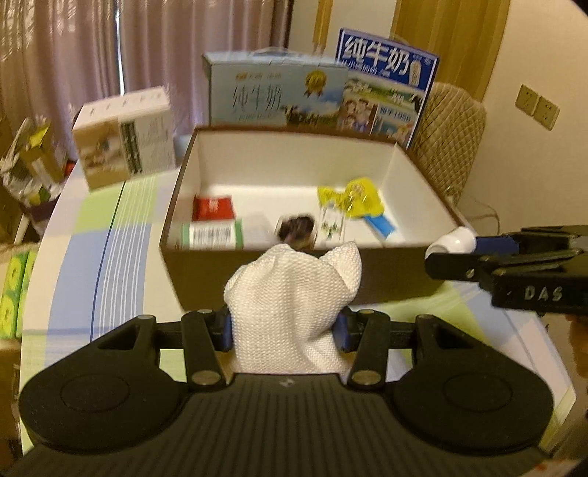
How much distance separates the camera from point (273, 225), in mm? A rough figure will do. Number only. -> 416
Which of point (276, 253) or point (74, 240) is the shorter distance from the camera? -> point (276, 253)
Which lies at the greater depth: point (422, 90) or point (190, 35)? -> point (190, 35)
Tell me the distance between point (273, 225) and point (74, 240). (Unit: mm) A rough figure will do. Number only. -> 326
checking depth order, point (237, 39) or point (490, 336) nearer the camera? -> point (490, 336)
